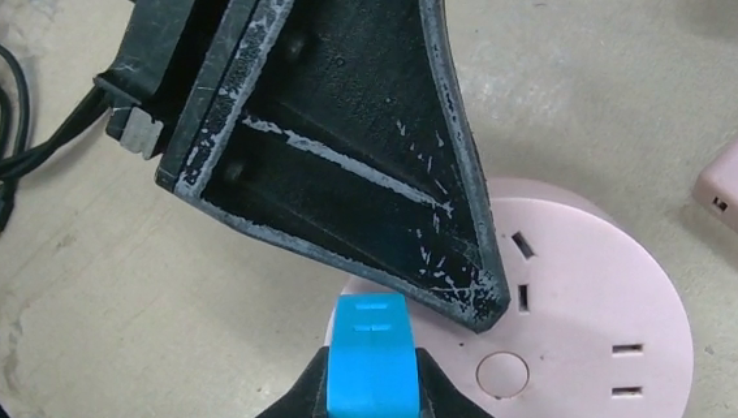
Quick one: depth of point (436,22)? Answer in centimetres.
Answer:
10.6 centimetres.
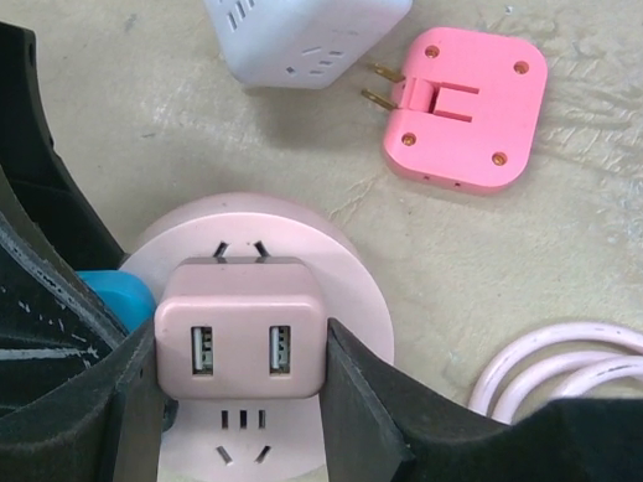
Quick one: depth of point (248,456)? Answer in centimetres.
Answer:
16.9 centimetres.
